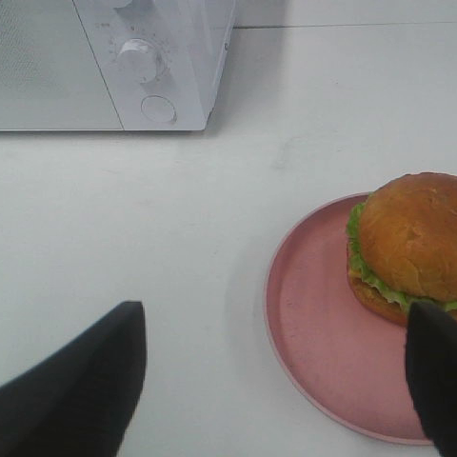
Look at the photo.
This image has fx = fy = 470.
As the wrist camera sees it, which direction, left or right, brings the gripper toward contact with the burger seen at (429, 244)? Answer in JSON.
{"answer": "right"}

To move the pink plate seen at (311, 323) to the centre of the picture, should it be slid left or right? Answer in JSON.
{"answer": "left"}

